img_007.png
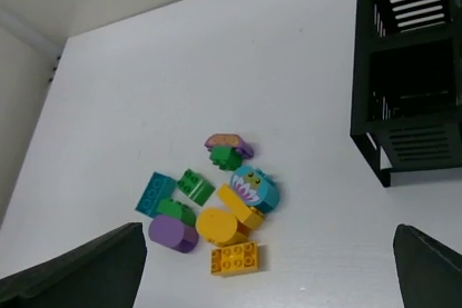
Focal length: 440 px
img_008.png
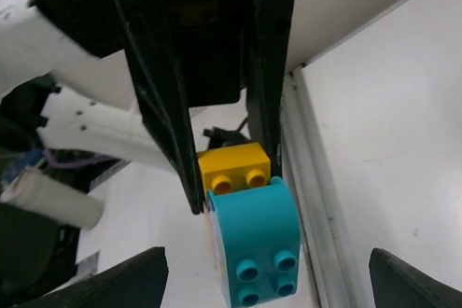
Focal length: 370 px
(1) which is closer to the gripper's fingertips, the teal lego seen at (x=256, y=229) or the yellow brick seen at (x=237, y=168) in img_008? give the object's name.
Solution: The teal lego.
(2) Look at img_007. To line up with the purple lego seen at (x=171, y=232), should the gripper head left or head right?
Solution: Left.
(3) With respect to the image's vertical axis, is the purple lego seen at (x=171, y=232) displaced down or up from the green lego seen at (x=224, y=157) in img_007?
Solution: Down.
